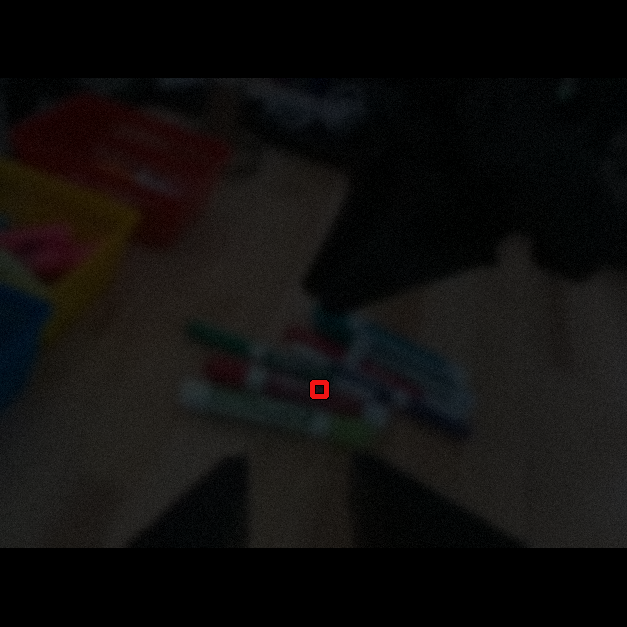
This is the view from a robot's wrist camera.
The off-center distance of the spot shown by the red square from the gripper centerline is 3.2cm right.
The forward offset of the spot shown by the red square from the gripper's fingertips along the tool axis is 24.9cm.
